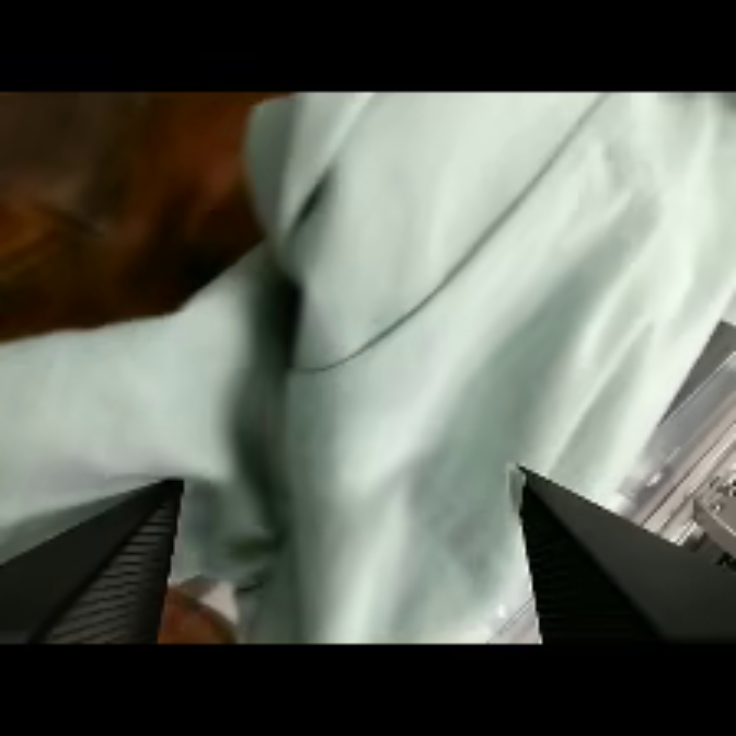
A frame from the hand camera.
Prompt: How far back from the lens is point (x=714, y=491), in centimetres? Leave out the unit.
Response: 51.5

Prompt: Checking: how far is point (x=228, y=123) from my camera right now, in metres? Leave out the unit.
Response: 0.159

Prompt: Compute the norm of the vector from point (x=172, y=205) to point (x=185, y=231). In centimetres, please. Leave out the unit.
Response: 0.7

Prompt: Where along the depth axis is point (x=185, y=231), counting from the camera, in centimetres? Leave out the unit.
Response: 16.4

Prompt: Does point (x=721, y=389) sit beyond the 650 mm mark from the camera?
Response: nope

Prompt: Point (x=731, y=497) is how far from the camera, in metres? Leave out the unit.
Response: 0.518

